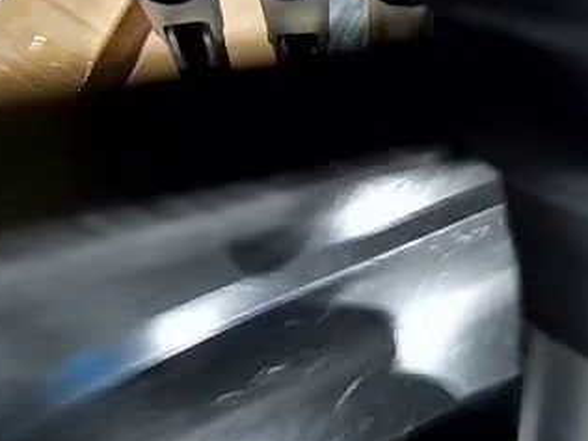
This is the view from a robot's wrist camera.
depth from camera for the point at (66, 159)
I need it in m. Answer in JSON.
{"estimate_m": 0.095}

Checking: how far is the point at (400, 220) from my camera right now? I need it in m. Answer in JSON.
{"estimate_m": 0.111}

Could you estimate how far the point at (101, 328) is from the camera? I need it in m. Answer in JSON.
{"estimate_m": 0.104}

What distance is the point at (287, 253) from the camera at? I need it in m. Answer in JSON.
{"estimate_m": 0.108}

